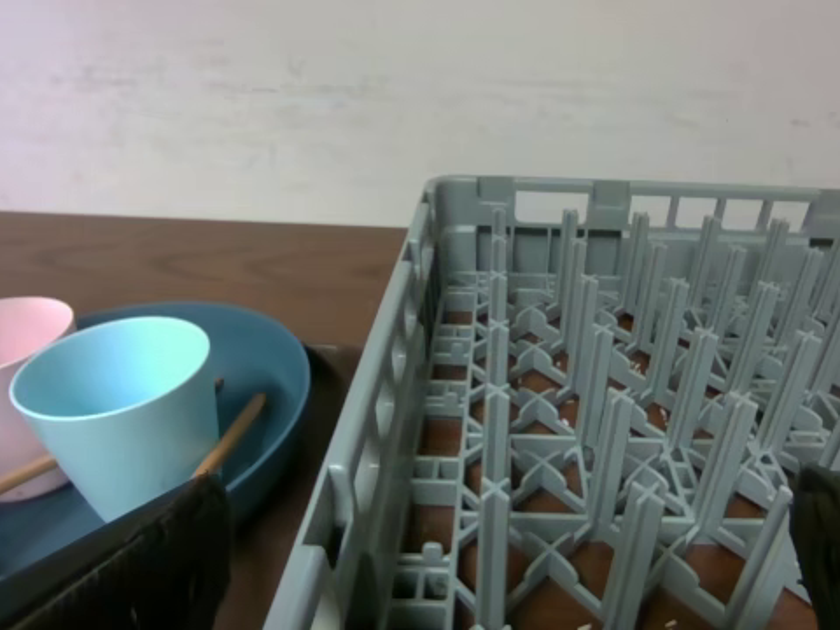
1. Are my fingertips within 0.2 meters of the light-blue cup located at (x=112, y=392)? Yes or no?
No
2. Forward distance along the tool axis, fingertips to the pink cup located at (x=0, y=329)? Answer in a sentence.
Looking down the gripper's axis, the fingertips are behind the pink cup located at (x=0, y=329) by 0.189 meters.
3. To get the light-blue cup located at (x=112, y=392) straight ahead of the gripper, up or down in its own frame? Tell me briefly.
You'd move down.
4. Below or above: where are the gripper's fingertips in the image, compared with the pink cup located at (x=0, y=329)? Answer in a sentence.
The gripper's fingertips appear below the pink cup located at (x=0, y=329) in the image.
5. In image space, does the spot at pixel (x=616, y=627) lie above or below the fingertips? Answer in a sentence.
The spot at pixel (x=616, y=627) appears below the fingertips in the image.
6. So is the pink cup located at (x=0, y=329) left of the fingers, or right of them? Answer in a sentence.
To bring the tool in line with the pink cup located at (x=0, y=329), nudge it left.
